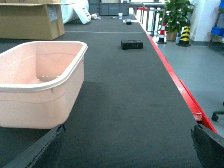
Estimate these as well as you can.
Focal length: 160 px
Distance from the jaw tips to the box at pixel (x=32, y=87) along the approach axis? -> 176 millimeters
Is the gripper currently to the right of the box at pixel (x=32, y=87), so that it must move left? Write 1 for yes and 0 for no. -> 1
